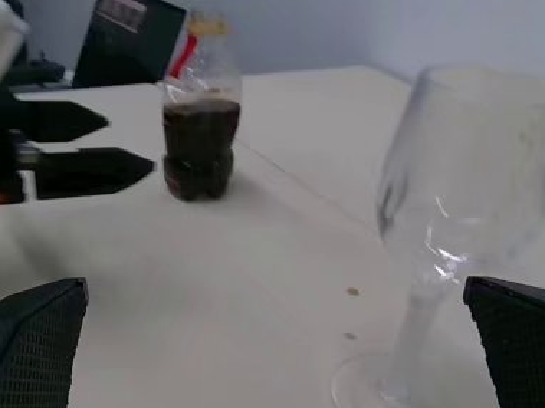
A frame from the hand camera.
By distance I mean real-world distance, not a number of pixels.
[INFO] point-to-point distance the spot at (x=301, y=249)–the spot at (x=342, y=224): 56 mm
[INFO] distance camera to the bottle near (x=200, y=112): 449 mm
[INFO] distance camera to the spot at (x=341, y=293): 392 mm
[INFO] distance from camera to the spot at (x=424, y=88): 226 mm
[INFO] farther-by the spot at (x=48, y=269) vs the spot at (x=3, y=137): 73 mm
[INFO] range to the spot at (x=301, y=249): 438 mm
